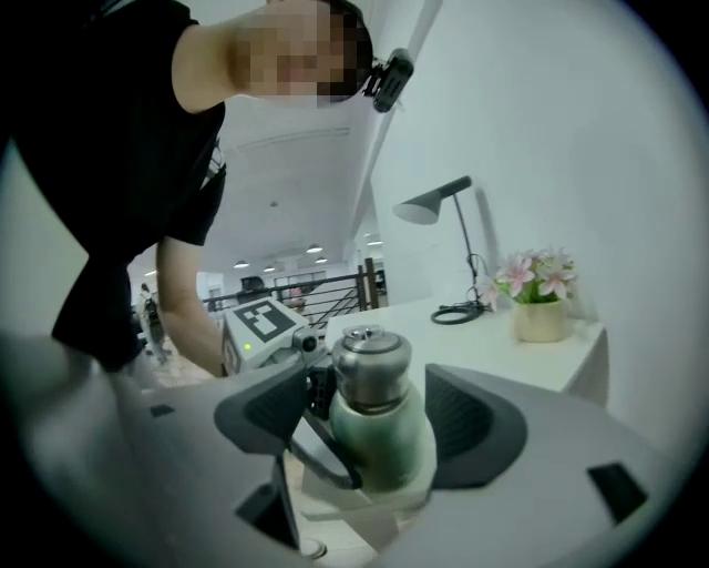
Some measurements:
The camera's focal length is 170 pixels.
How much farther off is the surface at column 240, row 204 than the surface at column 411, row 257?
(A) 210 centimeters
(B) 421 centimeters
A
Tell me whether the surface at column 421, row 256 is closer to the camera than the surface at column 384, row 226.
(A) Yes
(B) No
A
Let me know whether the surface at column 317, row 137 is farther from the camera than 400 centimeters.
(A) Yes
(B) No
B
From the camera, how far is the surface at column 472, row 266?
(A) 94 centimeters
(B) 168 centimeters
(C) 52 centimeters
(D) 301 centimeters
C
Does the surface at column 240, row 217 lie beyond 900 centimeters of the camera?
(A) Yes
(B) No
B
